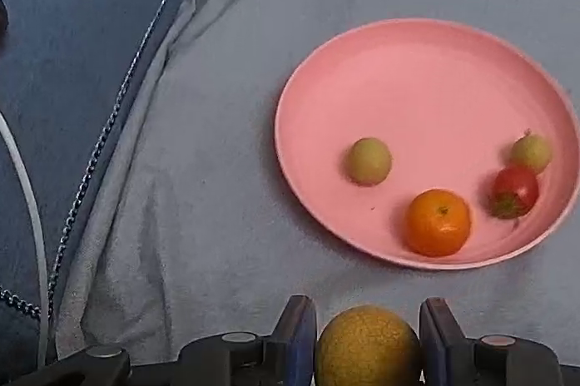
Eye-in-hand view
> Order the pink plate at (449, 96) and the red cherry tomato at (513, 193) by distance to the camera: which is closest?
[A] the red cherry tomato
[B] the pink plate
[A] the red cherry tomato
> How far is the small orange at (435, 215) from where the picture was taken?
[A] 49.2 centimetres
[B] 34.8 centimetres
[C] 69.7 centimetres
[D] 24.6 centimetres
[B] 34.8 centimetres
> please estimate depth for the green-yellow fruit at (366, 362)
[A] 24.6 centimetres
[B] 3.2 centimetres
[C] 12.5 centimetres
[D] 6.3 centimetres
[C] 12.5 centimetres
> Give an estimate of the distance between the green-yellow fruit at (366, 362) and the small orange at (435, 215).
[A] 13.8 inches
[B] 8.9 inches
[B] 8.9 inches
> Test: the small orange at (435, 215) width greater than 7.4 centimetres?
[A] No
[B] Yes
[A] No
